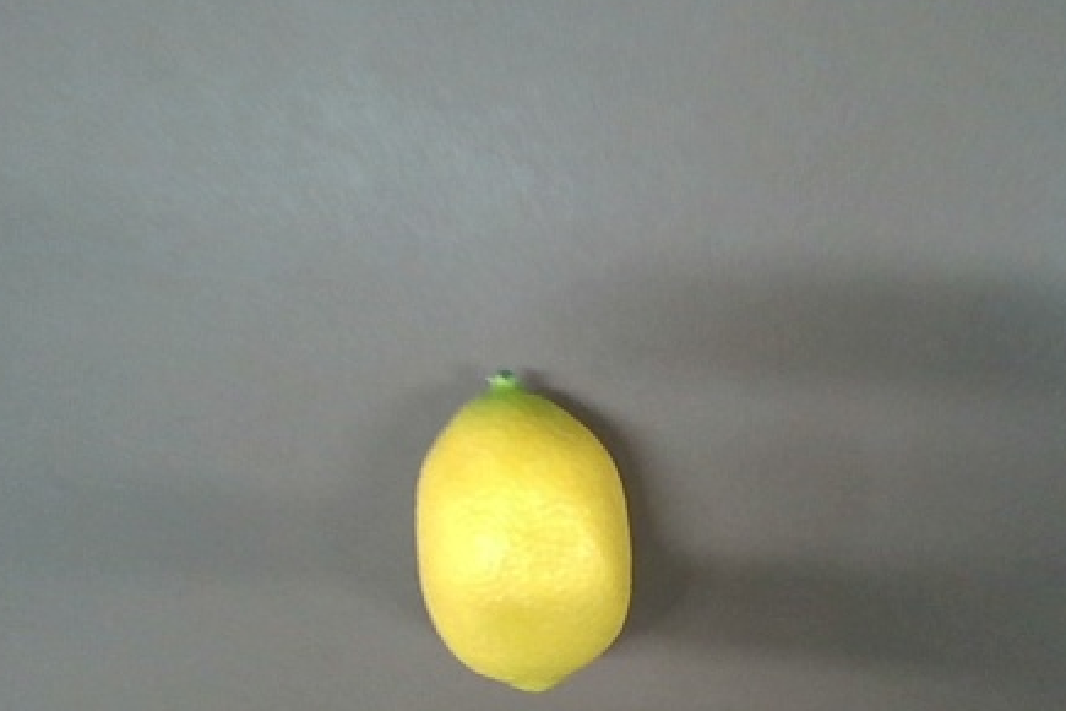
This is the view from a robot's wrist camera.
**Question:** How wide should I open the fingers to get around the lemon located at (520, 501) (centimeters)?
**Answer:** 6 centimeters or so.

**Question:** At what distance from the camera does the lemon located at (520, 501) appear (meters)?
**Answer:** 0.26 meters from the camera.

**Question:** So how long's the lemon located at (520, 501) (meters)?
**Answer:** It measures roughly 0.09 meters.

